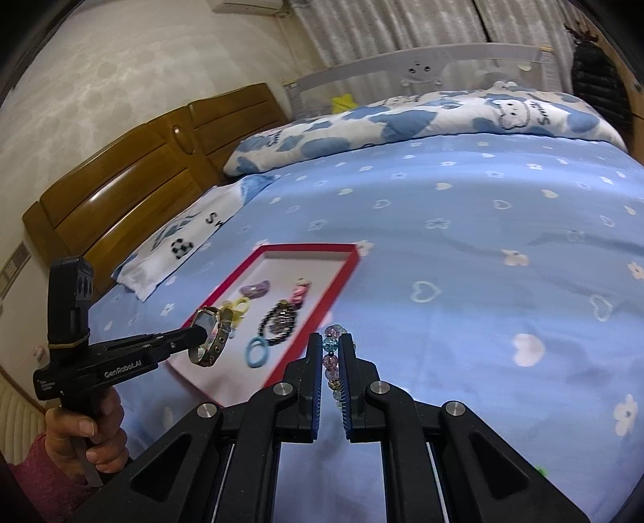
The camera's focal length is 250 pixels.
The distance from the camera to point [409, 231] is 38.6 cm.
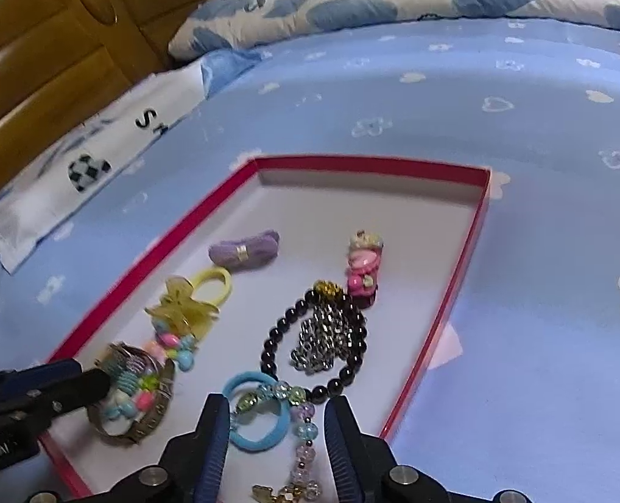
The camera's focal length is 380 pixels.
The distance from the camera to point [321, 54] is 66.7 cm.
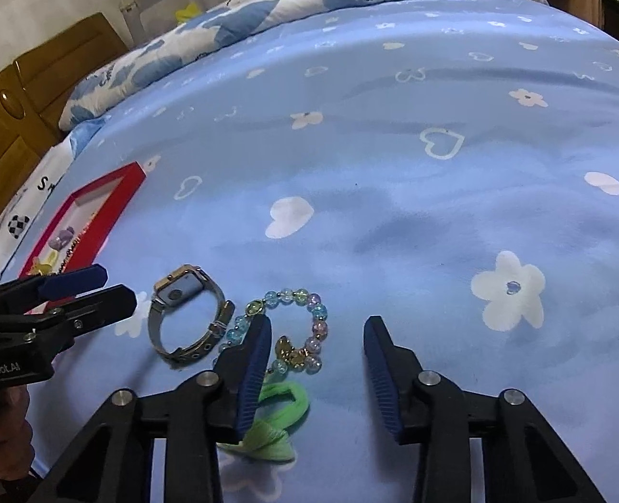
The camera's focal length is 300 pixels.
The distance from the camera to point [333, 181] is 21.4 cm.
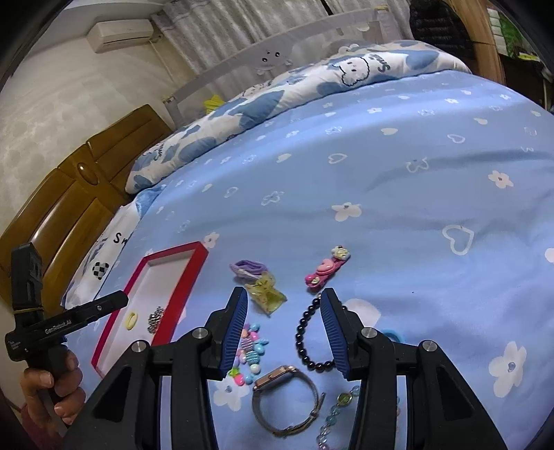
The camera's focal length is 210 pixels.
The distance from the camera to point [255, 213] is 36.1 cm.
